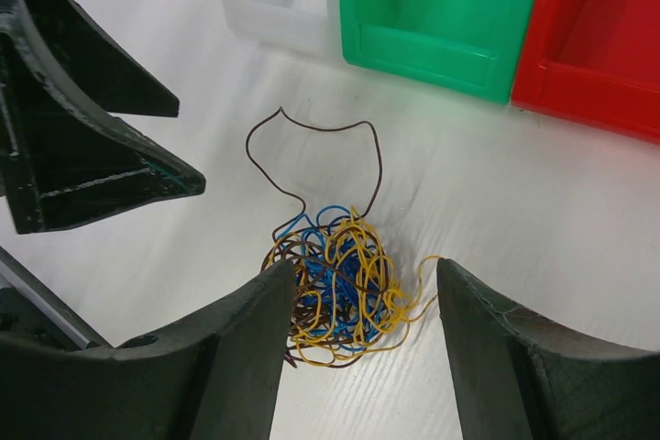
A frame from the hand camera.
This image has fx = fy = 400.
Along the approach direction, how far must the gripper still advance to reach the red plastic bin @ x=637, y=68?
5.4 inches.
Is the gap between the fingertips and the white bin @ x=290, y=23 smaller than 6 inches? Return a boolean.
False
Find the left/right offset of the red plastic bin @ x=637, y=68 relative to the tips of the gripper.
6.4 inches to the right.
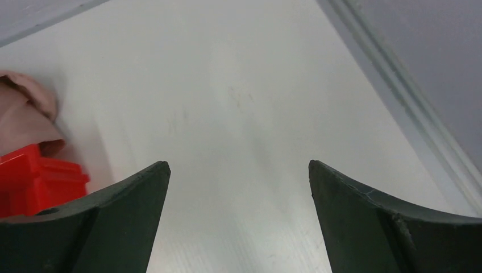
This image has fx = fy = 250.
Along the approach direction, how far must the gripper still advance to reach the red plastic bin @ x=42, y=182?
1.5 inches.
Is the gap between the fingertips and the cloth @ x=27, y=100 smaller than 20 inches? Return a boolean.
True
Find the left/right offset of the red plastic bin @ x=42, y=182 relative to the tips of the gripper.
7.8 inches to the left.
